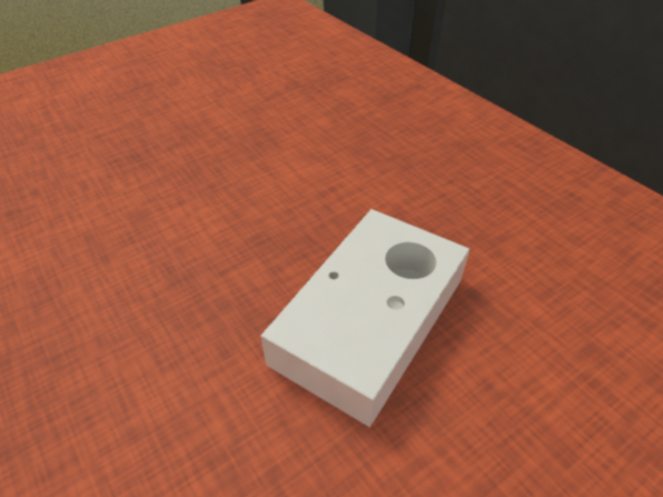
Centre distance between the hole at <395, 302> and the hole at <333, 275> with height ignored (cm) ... 3.5 centimetres
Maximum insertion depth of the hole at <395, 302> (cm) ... 0.4 centimetres
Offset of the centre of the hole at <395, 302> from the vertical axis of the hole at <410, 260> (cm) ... 3.1 centimetres
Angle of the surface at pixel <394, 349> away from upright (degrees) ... 90 deg
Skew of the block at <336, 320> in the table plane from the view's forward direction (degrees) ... 32 deg
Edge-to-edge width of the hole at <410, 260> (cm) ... 2.7 centimetres
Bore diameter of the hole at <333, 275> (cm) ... 0.6 centimetres
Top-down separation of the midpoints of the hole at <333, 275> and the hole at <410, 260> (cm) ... 4.2 centimetres
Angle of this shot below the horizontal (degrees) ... 46 deg
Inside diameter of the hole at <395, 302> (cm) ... 0.9 centimetres
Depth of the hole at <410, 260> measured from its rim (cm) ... 2.2 centimetres
